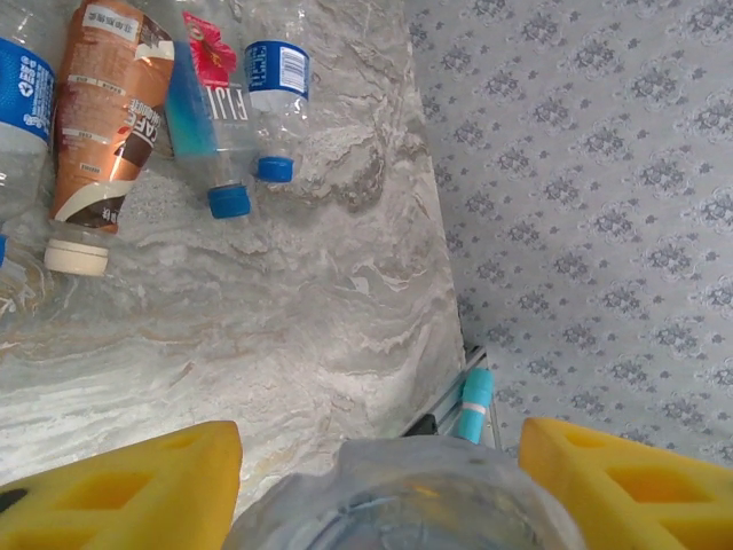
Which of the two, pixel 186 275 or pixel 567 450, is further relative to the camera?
pixel 186 275

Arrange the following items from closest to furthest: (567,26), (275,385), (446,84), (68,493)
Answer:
(68,493), (275,385), (567,26), (446,84)

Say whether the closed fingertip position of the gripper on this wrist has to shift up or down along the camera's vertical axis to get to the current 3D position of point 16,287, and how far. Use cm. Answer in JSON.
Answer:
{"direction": "up", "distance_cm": 2.8}

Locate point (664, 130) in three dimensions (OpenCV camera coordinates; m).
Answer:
(0.381, -0.189, 0.578)

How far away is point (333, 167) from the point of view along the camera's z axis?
50.3cm

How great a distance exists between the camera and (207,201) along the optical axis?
373mm

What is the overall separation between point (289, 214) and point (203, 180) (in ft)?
0.32

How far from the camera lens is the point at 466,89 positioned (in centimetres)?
71.0

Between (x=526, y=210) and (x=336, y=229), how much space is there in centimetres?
35.3

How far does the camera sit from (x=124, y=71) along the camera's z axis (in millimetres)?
265

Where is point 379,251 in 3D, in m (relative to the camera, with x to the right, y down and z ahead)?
(0.009, -0.030, 0.564)

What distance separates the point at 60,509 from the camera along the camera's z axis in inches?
2.37

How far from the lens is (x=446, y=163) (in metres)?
0.76

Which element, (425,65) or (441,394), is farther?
(425,65)

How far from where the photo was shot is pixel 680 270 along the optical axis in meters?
0.61

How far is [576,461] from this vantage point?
0.07 metres

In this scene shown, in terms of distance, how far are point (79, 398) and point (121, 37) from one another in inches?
8.89

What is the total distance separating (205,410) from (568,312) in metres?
0.57

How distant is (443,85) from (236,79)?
477 mm

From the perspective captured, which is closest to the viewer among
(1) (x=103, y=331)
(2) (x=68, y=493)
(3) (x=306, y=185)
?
(2) (x=68, y=493)

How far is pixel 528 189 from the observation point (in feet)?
2.28

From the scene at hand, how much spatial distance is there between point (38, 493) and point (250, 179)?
0.37 meters

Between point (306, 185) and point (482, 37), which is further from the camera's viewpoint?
point (482, 37)

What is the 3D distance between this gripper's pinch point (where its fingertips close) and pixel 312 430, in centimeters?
38.7

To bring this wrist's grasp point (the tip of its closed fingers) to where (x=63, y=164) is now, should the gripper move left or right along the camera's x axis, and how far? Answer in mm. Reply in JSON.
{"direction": "left", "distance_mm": 182}

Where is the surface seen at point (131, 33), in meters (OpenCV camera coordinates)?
(-0.144, -0.145, 0.266)

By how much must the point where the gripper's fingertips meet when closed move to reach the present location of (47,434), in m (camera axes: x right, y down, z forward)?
(-0.201, 0.063, 0.180)
